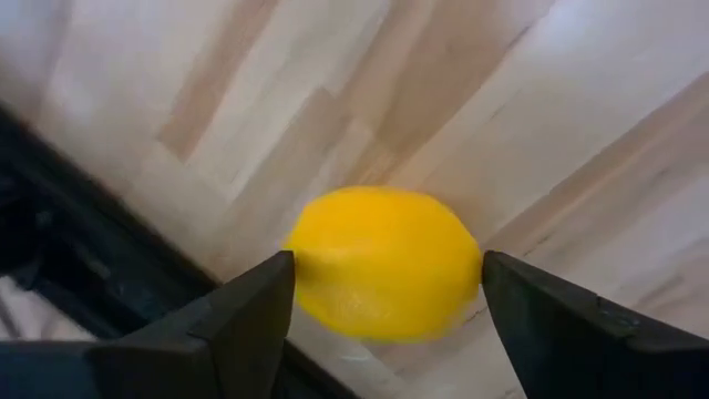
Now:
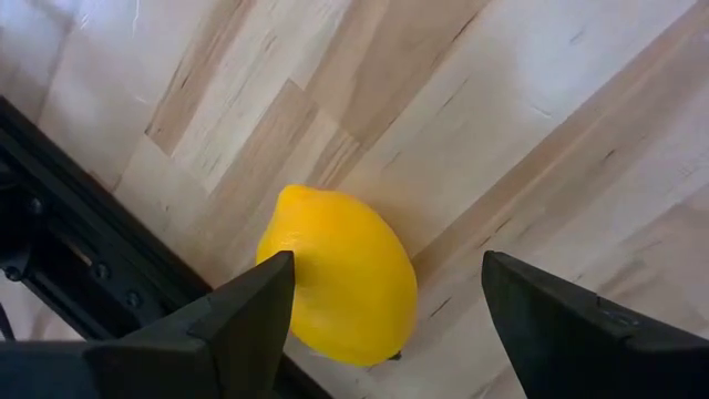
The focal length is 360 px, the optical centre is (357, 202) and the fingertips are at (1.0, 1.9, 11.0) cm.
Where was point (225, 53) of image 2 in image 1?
[246, 56]
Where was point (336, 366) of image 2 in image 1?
[364, 367]
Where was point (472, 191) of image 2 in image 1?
[517, 203]
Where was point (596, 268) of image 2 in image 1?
[638, 281]
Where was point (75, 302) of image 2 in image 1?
[90, 311]
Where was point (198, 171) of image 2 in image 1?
[219, 178]
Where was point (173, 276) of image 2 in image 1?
[190, 284]
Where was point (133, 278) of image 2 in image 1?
[148, 287]
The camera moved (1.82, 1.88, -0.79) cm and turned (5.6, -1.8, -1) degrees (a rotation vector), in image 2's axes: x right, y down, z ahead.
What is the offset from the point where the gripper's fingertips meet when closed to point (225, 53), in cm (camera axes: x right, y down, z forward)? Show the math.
Match in image 1: (246, 56)
Lens distortion: small
With the camera's turn undone = (246, 56) rotated by (-5.6, 1.8, 1) degrees = (264, 95)
Shift in y = 95 − 53 = 42 px
Pixels from centre = 95 − 202 = -107 px
Depth = (focal length × move down − pixels from centre × move ahead) / shift = (360 × 1.88 − (-107) × (-0.79)) / 42 = (676.8 − 84.53) / 42 = 592.27 / 42 = 14.1 cm
Right of the camera = (x − centre x) × depth / focal length = (225 − 357) × 14.1 / 360 = -5.2 cm
Down from the camera = (y − centre y) × depth / focal length = (53 − 202) × 14.1 / 360 = -5.8 cm
From the fingertips = (right, down, depth) − fingertips = (-5.2, -5.8, 14.1) − (1.0, 1.9, 11.0) = (-6.2, -7.7, 3.1) cm
Is that point where the fingertips would close? no
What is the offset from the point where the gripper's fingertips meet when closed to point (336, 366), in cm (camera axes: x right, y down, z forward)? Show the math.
Match in image 1: (364, 367)
Lens distortion: small
With the camera's turn undone = (364, 367) rotated by (-5.6, 1.8, 1) degrees = (373, 412)
Shift in y = 412 − 366 = 46 px
Pixels from centre = 412 − 202 = 210 px
Depth = (focal length × move down − pixels from centre × move ahead) / shift = (360 × 1.88 − 210 × (-0.79)) / 46 = (676.8 − (-165.9)) / 46 = 842.7 / 46 = 18.3 cm
Right of the camera = (x − centre x) × depth / focal length = (336 − 357) × 18.3 / 360 = -1.1 cm
Down from the camera = (y − centre y) × depth / focal length = (366 − 202) × 18.3 / 360 = 8.3 cm
From the fingertips = (right, down, depth) − fingertips = (-1.1, 8.3, 18.3) − (1.0, 1.9, 11.0) = (-2.1, 6.4, 7.3) cm
Is that point where the fingertips would close? no
